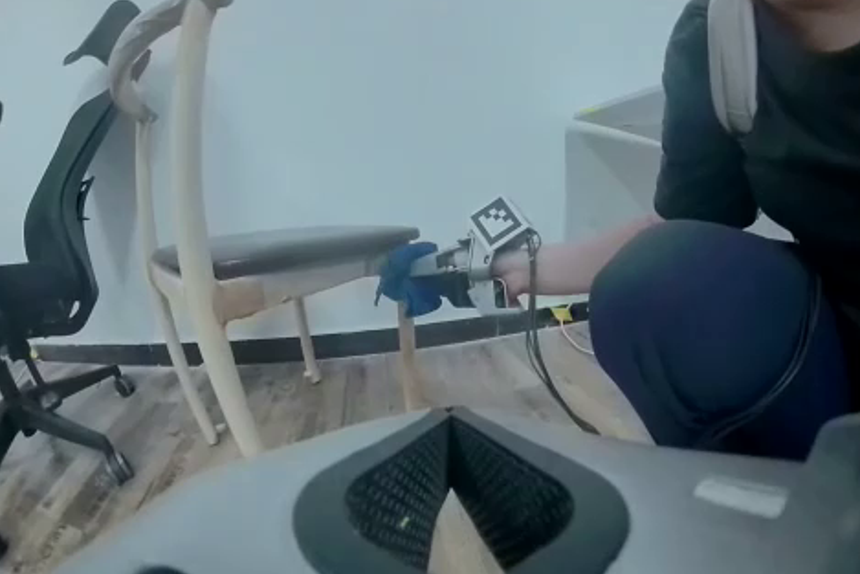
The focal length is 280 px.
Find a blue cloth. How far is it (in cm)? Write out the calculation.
Position in the image: (418, 296)
Edges: (408, 244), (408, 314)
Size in the image = 314 - 244 = 70 px
Actual size ~ 10.8 cm
Depth = focal length * actual size / size in the image = 280 * 10.8 / 70 = 43.2 cm
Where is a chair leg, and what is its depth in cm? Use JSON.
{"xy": [312, 373], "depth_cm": 71.0}
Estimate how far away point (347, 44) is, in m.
0.655
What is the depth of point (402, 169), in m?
0.785
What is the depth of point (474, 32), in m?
0.732
